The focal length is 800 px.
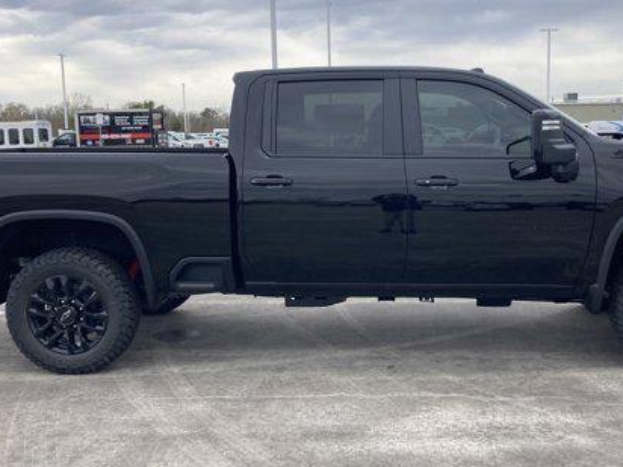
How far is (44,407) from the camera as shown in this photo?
15.8ft

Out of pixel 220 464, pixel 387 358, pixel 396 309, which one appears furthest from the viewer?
pixel 396 309

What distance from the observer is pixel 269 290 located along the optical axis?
17.7ft

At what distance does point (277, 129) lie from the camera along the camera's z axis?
5318 mm

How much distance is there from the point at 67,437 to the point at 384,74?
117 inches

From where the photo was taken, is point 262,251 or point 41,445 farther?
point 262,251

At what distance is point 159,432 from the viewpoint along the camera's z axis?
4.33m

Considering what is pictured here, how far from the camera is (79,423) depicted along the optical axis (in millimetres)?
4512

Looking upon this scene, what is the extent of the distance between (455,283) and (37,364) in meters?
2.88

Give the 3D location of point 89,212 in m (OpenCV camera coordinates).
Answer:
(-1.44, -0.14, 5.29)

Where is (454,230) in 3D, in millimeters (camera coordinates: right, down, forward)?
(919, -20, 5088)

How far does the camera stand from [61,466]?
3.92 m

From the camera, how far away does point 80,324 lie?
543cm

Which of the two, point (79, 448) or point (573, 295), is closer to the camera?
point (79, 448)

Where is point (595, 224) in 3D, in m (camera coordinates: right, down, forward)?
(1.81, -0.06, 5.01)

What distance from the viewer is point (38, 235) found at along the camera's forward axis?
562cm

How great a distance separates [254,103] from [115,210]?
3.79ft

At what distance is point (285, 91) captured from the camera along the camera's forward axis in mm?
5376

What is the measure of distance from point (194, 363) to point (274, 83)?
2.03 m

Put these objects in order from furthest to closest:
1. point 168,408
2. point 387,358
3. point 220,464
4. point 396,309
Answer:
point 396,309 > point 387,358 > point 168,408 > point 220,464

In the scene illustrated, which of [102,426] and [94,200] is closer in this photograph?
[102,426]

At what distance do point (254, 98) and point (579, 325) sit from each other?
3.28 metres

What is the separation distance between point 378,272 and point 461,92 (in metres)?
1.29
